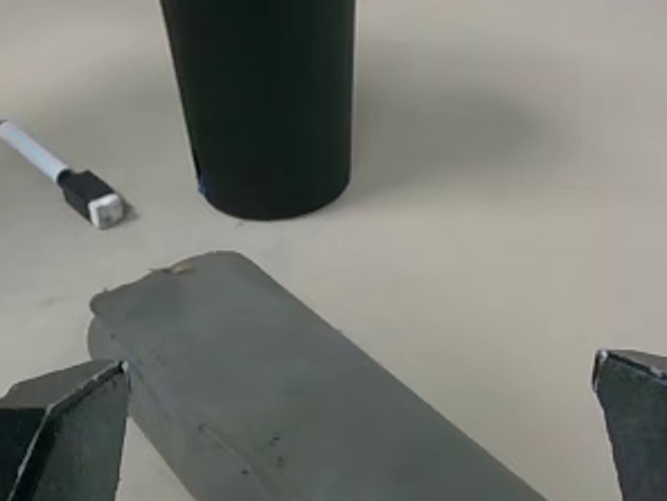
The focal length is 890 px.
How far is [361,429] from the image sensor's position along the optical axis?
18.9 cm

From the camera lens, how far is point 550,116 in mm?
377

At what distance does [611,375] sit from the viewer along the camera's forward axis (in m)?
0.103

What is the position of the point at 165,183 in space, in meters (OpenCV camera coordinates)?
(-0.066, -0.026, 0.345)

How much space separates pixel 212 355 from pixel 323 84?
121 millimetres

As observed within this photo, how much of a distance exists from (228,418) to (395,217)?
0.452 feet

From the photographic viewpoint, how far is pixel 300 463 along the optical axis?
182 mm

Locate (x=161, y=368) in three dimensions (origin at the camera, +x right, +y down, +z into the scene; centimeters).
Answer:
(-4.2, 2.9, 21.0)

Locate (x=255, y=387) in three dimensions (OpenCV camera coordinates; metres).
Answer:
(-0.018, 0.032, 0.203)

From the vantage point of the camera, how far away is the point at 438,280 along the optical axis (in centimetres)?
28.3

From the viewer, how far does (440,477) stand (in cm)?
17.5

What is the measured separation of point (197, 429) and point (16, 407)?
0.396ft

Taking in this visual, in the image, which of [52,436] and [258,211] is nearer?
[52,436]

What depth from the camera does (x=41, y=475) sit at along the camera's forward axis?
0.070m

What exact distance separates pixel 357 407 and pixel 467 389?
0.177 ft

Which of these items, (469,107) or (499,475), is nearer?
(499,475)

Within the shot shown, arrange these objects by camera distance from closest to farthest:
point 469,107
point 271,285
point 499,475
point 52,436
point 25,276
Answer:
1. point 52,436
2. point 499,475
3. point 271,285
4. point 25,276
5. point 469,107

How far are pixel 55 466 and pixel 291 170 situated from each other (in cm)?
24.1

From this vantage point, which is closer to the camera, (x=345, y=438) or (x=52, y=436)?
(x=52, y=436)

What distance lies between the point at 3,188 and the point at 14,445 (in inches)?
11.79

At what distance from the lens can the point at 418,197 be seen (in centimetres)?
32.8

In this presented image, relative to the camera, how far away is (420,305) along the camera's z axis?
0.271 m

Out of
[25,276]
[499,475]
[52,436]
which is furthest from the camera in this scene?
[25,276]
